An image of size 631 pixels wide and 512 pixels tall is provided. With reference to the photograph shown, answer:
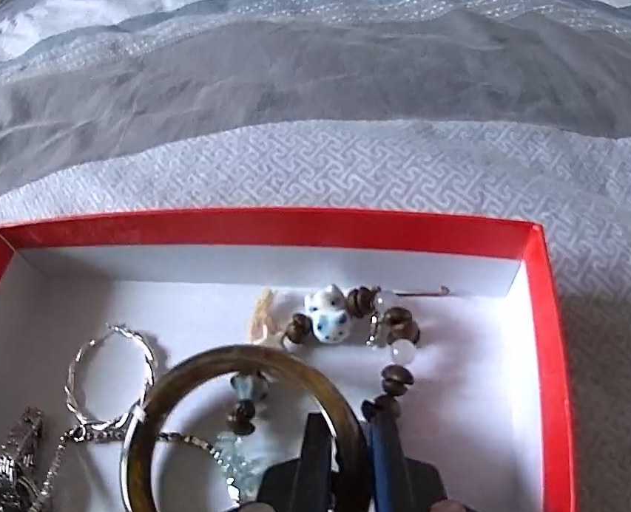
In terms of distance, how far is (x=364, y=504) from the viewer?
0.332 feet

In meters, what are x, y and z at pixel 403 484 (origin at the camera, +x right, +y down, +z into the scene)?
(0.018, 0.047, 0.084)

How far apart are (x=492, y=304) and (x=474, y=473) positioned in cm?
5.4

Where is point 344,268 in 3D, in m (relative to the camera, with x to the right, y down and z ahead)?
(0.009, 0.004, 0.144)

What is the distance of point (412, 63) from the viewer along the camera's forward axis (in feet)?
0.807

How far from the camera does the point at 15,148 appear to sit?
0.257 m

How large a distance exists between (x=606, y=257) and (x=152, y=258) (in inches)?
6.68

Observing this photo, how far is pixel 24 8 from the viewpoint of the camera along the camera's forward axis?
0.650 metres

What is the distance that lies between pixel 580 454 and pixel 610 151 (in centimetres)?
15.2

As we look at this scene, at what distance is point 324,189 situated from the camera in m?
0.179

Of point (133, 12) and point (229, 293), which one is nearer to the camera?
point (229, 293)

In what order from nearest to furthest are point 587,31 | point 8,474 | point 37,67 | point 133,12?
point 8,474 < point 587,31 < point 37,67 < point 133,12

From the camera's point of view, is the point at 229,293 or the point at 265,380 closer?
the point at 265,380

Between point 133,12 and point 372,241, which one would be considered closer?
point 372,241

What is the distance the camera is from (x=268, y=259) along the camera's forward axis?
149mm

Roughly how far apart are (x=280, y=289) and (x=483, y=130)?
122mm

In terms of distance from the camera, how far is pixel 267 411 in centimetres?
13.1

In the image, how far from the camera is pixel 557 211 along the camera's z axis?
16.3 cm

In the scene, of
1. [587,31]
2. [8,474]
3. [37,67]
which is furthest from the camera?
[37,67]

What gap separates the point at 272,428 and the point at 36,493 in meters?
0.092

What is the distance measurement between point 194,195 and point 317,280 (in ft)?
0.246

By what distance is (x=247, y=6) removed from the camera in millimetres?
353

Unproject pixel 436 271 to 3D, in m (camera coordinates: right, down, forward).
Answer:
(0.037, 0.004, 0.137)
